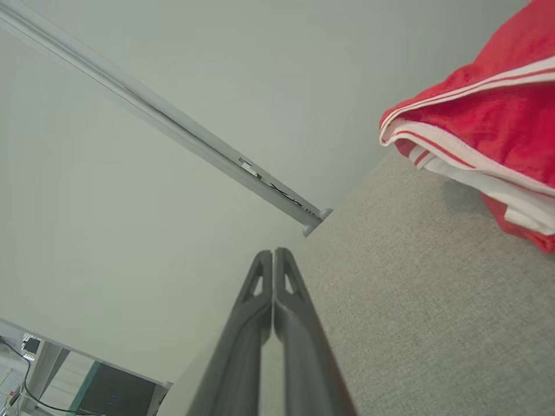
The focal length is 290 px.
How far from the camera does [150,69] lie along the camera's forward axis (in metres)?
0.646

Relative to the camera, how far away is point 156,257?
884mm

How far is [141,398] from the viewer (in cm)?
184.0

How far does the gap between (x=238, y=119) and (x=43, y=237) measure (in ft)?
2.388

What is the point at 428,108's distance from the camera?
8.32 inches

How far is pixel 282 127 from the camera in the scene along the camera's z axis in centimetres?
69.9

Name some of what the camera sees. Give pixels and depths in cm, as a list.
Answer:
- garment [529,121]: 17.3 cm

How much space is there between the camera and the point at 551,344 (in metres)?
0.142

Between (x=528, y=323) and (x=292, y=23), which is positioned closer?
(x=528, y=323)

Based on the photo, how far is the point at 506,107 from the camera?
0.589 ft

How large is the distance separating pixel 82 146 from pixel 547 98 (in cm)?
87.5

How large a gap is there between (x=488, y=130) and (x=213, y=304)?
943 millimetres

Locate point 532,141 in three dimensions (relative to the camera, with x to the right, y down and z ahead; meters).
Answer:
(0.150, -0.039, 0.172)

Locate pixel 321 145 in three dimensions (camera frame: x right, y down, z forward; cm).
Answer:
(10.5, -15.2, 71.7)

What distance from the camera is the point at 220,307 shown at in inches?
38.14

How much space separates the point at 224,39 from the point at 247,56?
2.29 inches

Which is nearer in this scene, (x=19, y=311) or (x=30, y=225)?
(x=30, y=225)

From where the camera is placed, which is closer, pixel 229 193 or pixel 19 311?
pixel 229 193
